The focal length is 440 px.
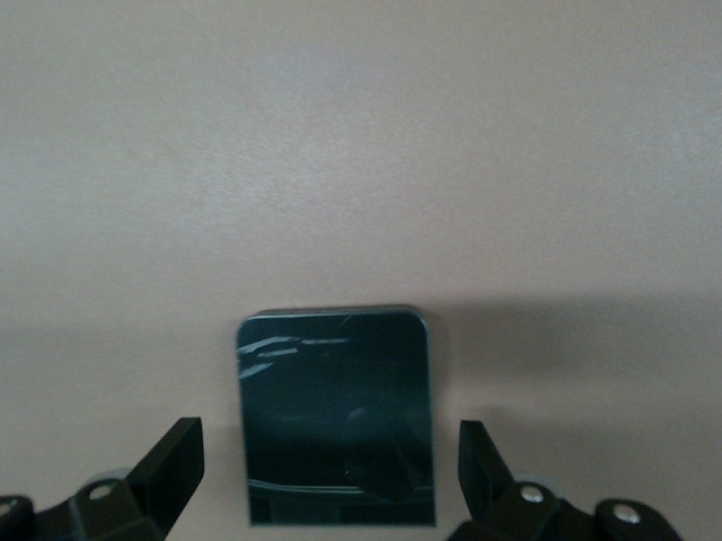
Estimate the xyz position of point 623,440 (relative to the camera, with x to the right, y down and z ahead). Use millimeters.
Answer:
(101, 65, 168)

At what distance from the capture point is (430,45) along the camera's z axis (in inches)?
6.59

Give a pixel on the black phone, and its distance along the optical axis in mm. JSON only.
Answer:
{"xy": [337, 416], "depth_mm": 161}

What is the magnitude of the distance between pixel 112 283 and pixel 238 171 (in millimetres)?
71

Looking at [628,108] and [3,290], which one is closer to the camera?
[628,108]

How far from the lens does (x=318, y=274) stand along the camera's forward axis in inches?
6.87

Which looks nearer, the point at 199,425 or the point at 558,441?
the point at 199,425

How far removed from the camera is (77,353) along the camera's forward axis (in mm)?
184

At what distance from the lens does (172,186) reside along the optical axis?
0.178 m

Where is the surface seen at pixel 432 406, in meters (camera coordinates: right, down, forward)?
(0.027, 0.053, 0.174)

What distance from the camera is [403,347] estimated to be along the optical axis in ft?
0.517

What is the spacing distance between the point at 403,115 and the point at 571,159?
0.066 metres

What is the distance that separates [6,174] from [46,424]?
0.355ft

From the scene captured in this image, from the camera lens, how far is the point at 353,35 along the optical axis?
0.556 feet

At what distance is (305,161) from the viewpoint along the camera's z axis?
0.568 ft

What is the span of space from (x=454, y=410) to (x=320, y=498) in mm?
61

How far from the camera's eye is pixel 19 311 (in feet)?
0.608

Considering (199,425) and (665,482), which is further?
(665,482)
